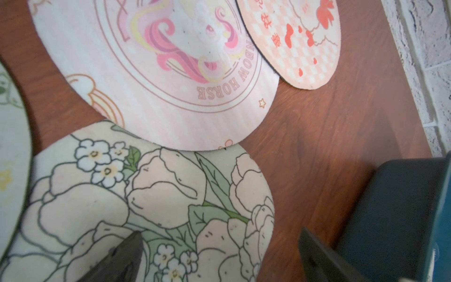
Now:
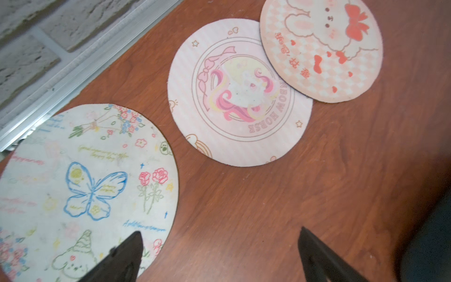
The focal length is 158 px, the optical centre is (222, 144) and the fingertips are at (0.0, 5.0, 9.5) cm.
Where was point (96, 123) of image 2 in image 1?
out of view
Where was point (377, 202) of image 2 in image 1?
[320, 201]
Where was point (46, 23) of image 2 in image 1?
out of view
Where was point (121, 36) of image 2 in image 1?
out of view
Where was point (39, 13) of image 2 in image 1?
out of view
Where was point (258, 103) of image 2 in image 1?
[215, 59]
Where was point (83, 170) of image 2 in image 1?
out of view
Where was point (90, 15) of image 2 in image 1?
out of view
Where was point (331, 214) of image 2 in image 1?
[282, 217]
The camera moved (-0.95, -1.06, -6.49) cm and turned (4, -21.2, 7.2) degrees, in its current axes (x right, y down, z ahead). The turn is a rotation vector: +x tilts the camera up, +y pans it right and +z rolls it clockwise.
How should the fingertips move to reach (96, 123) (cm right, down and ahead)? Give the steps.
Match in image 1: out of view, so can't triangulate
Estimated depth: about 16.9 cm
Right of the camera: about -13.4 cm
Down from the camera: about -2.1 cm
Offset = (right, down, depth) - fingertips = (-13.4, -2.1, 16.9) - (0.0, 5.0, 9.5) = (-13.4, -7.1, 7.4) cm
Is that point where the fingertips would close? no
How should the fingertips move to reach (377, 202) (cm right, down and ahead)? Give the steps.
Match in image 1: (320, 201)
Lens distortion: small
Corrected for the turn = (320, 201) rotated by (-4, 21.2, -7.2) degrees = (450, 218)
Disparity in x = 450 - 377 = 73 px
Pixels from centre = 450 - 222 = 228 px
Depth = (focal length * move right - pixels from centre * move ahead) / disparity = (158 * (-0.95) - 228 * (-6.49)) / 73 = (-150.1 - (-1479.72)) / 73 = 1329.62 / 73 = 18.2 cm
Right of the camera: about 18.0 cm
Down from the camera: about 6.2 cm
Offset = (right, down, depth) - fingertips = (18.0, 6.2, 18.2) - (0.0, 5.0, 9.5) = (18.0, 1.2, 8.7) cm
Is that point where the fingertips would close? no
